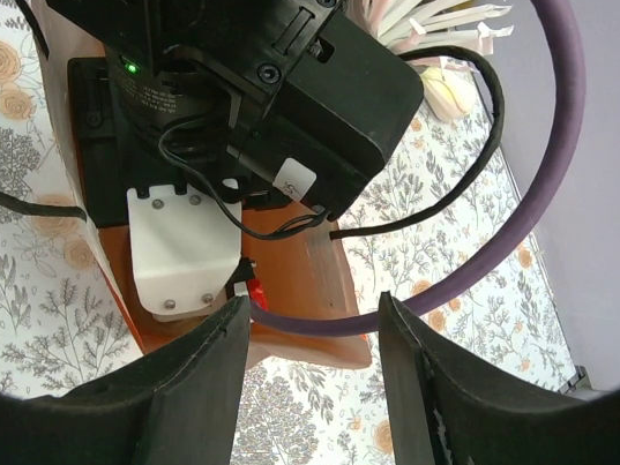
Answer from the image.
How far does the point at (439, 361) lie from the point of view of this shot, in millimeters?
roughly 89 mm
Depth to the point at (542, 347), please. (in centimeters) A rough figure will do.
roughly 68 cm
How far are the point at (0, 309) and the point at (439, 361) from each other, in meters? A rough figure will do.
roughly 0.42 m
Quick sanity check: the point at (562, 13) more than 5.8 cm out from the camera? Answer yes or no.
yes
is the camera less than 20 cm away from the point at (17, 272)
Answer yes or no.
no
